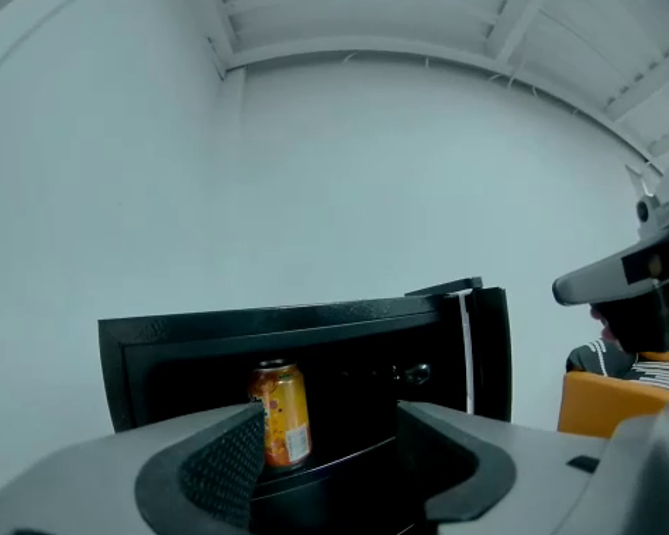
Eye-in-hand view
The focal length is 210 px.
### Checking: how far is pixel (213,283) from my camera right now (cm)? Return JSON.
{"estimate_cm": 87.4}

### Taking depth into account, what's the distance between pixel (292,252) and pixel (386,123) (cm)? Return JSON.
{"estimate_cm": 94.2}

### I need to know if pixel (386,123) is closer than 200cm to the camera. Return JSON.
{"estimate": true}

